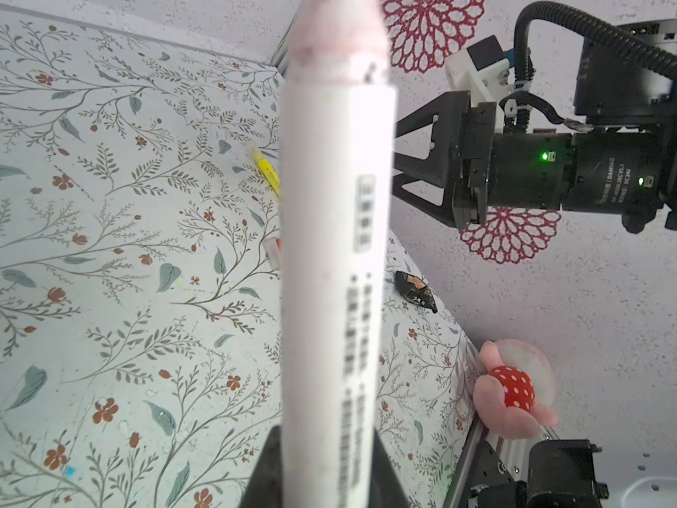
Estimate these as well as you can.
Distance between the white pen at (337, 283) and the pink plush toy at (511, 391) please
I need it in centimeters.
57.8

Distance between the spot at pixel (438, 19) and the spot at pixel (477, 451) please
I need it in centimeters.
64.9

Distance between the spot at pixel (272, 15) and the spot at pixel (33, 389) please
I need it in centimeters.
69.3

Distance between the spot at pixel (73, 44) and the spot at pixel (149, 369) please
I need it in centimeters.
39.1

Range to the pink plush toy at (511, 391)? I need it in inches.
21.2

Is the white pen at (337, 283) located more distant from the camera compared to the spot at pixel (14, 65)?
no

